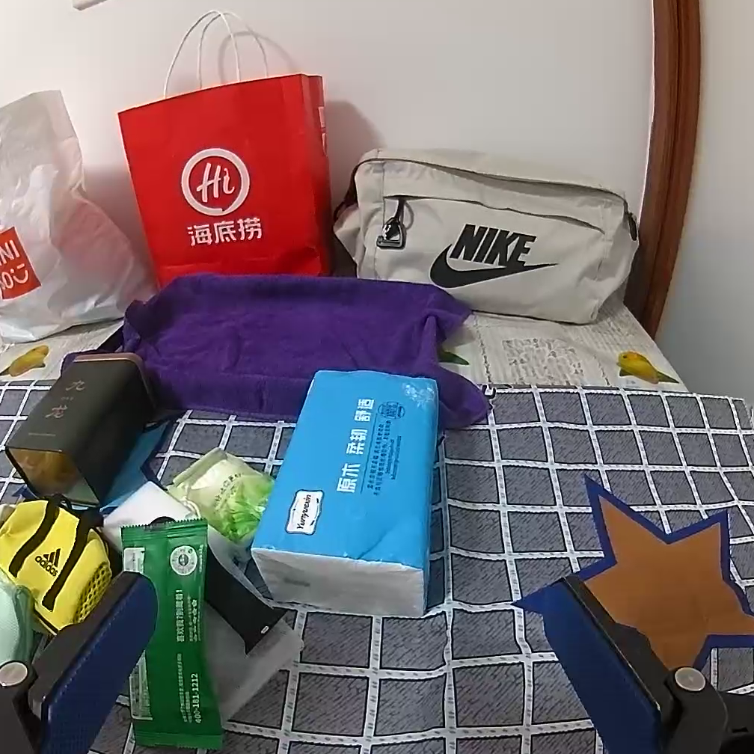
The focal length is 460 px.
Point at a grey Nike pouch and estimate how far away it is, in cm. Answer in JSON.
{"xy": [508, 238], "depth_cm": 44.7}
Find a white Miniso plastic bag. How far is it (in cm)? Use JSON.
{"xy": [54, 265], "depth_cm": 44.4}
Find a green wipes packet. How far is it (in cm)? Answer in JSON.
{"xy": [175, 710], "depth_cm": 19.7}
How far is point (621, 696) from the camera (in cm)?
6.3
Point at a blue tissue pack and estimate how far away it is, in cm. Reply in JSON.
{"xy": [341, 538], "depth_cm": 22.3}
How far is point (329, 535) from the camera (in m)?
0.225
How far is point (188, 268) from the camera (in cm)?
53.8
